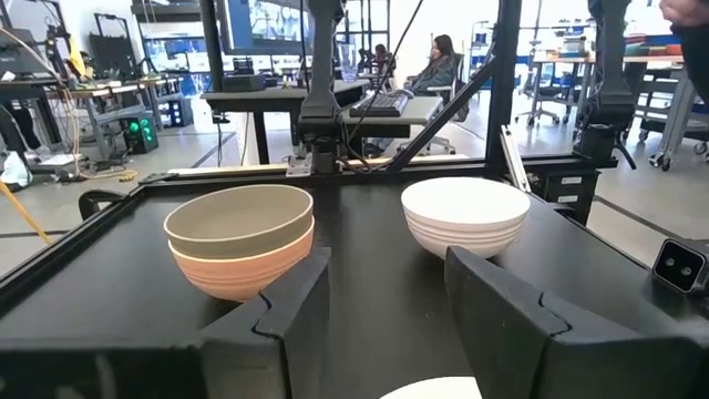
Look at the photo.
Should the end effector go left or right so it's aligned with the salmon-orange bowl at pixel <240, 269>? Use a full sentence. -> Relative to the end effector, the salmon-orange bowl at pixel <240, 269> falls on the left.
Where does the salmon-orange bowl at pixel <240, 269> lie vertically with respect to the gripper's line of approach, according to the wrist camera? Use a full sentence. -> Aligning the fingers with the salmon-orange bowl at pixel <240, 269>, as seen in the wrist camera, takes a vertical move of 0.114 m down.
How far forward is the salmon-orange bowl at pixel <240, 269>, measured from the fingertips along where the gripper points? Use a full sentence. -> The fingertips would draw level with the salmon-orange bowl at pixel <240, 269> after a forward move of 0.191 m.
